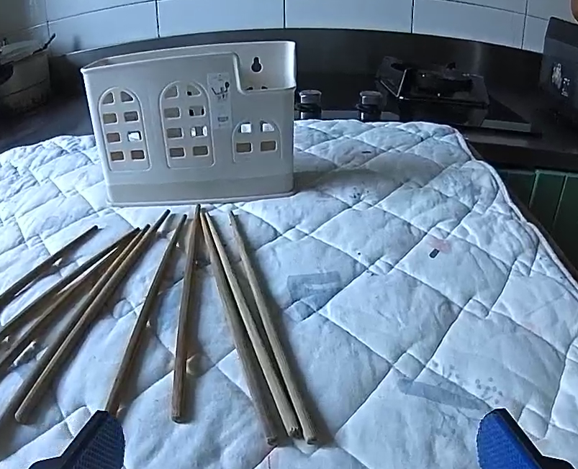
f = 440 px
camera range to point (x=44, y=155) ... 23.0 in.
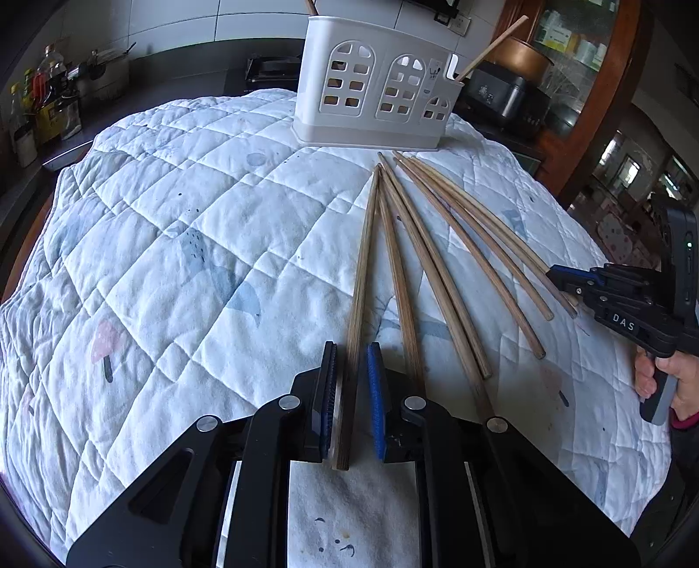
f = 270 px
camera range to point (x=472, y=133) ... 17.7 in.
